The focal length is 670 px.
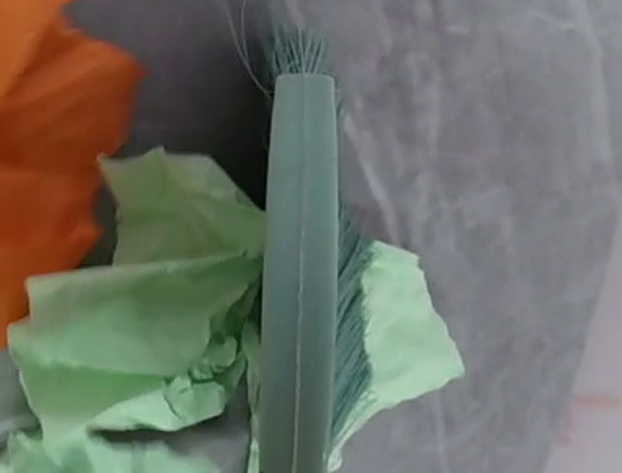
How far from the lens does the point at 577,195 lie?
0.318 m

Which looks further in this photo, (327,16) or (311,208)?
(327,16)

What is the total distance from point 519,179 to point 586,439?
244mm

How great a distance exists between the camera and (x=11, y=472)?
0.134 m

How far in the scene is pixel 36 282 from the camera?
0.401 feet

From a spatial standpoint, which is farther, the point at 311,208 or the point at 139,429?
the point at 139,429

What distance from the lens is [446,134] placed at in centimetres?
22.9

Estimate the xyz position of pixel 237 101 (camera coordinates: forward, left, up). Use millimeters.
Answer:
(164, 18, 34)

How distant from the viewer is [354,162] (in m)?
0.197

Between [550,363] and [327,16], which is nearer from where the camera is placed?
[327,16]

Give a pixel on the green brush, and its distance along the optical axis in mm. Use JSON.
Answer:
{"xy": [300, 296], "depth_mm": 80}

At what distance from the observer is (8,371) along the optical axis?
0.132m

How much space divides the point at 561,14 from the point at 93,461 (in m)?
0.266

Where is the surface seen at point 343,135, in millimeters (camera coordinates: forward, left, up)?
(192, -9, 29)

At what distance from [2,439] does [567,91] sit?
0.275 meters

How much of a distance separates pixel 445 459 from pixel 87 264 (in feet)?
0.631

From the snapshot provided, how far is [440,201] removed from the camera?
23.2 cm

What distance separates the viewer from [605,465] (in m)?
0.405
